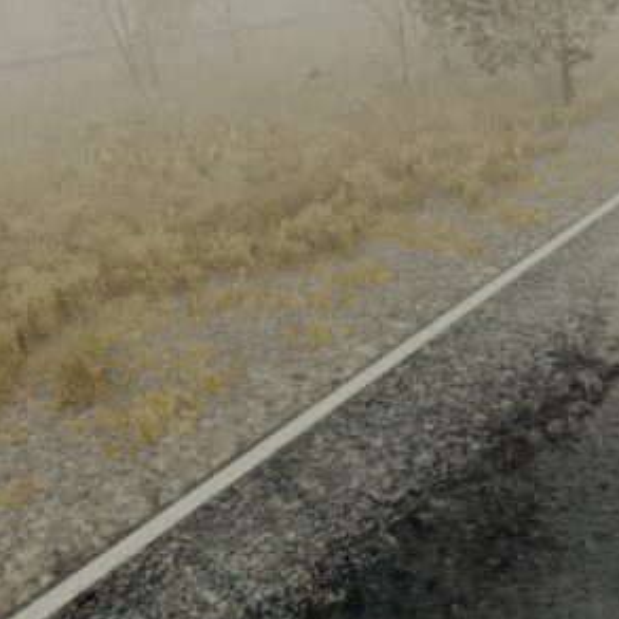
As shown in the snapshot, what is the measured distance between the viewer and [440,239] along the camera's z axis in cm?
781

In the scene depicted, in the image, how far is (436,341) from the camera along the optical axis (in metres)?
5.60

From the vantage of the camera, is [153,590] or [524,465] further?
[524,465]

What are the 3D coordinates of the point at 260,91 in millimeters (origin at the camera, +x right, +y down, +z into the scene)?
(-1261, -5919, 18434)

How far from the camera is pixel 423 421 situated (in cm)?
458

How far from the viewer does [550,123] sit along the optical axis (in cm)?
1272

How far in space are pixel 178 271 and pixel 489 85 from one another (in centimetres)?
1010

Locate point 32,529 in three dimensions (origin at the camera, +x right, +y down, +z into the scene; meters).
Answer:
(-1.73, 1.39, 4.47)

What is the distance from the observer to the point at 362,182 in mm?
9319

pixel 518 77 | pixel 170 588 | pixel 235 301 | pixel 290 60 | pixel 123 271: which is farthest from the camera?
pixel 290 60

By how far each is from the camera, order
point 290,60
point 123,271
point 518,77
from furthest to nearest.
1. point 290,60
2. point 518,77
3. point 123,271

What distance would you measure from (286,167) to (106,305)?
4923mm

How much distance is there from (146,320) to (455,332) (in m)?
3.06

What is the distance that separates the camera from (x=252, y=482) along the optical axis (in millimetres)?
4316

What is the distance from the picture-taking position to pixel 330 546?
12.1ft

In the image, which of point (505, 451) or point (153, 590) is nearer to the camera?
point (153, 590)

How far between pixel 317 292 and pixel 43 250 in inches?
154

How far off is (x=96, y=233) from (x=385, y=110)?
8690 millimetres

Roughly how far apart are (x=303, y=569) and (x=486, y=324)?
293cm

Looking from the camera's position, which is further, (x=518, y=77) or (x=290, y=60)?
(x=290, y=60)

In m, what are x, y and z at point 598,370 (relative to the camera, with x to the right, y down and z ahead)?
(2.12, 0.45, 4.78)

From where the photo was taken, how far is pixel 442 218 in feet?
28.7
